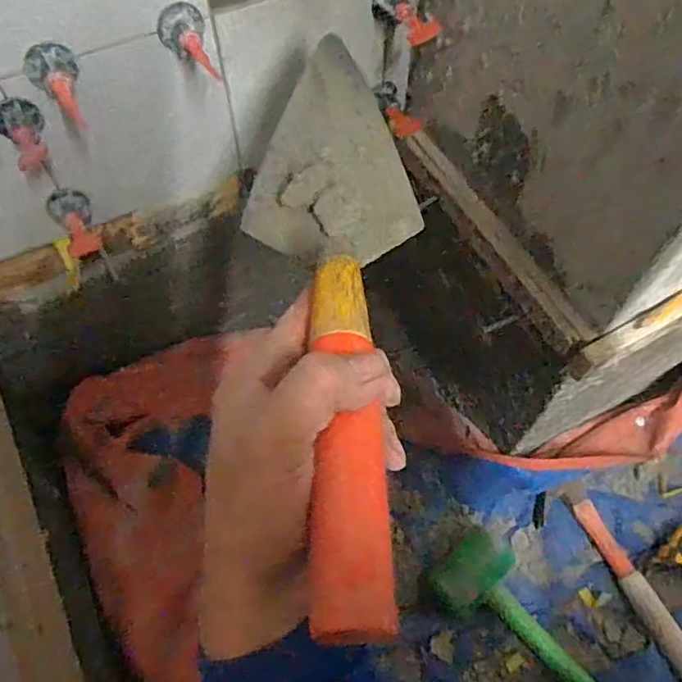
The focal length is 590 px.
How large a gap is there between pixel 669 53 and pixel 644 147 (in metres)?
0.057

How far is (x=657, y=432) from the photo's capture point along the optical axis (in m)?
0.760

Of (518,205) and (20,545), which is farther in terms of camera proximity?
(518,205)

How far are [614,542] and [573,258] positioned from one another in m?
0.456

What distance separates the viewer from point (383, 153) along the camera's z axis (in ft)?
1.223

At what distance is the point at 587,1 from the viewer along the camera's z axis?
1.147ft

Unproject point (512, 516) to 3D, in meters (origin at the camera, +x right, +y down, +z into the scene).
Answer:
(0.221, 0.226, 0.755)

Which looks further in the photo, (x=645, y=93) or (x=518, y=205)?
(x=518, y=205)

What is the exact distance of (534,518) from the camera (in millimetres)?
759

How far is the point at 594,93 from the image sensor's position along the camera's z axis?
376 millimetres

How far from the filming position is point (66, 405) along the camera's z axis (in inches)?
24.72

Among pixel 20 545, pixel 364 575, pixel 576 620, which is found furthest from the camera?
pixel 576 620

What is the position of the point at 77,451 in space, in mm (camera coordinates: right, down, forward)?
(-284, 119, 632)

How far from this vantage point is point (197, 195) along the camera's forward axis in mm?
538

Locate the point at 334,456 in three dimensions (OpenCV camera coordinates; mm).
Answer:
(-3, 45, 227)

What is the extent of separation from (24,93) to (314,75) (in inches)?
7.69

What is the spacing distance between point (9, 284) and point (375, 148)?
36.6 cm

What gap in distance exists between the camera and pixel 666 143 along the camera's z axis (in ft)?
1.119

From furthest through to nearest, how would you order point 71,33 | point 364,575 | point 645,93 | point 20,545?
1. point 20,545
2. point 71,33
3. point 645,93
4. point 364,575

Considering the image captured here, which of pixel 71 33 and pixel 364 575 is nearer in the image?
pixel 364 575

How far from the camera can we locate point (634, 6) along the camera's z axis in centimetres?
32.3

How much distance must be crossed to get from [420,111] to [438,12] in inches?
3.82

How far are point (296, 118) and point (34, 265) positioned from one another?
0.978ft
